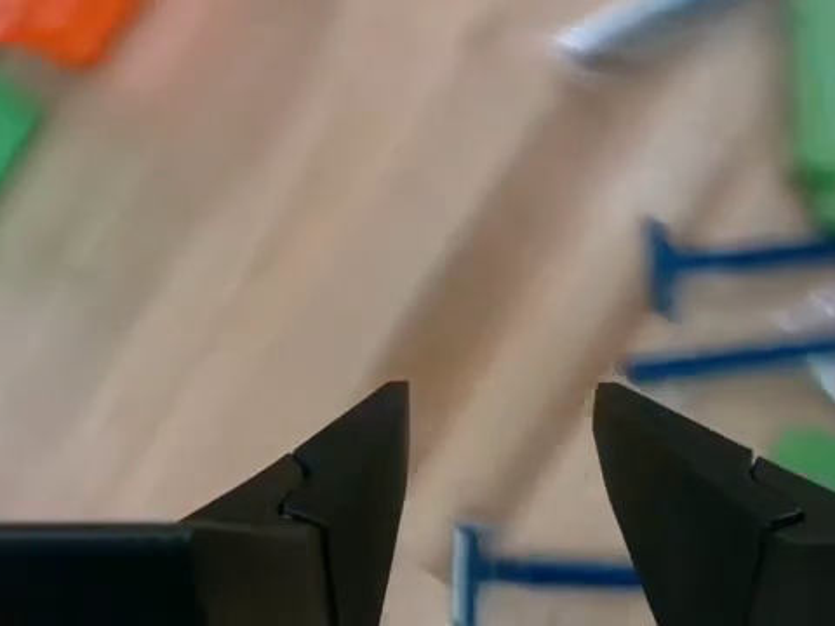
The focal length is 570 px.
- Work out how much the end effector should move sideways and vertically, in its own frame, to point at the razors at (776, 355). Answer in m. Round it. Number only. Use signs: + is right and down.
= [0.12, 0.04]
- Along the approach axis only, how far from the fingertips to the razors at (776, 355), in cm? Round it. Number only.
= 12
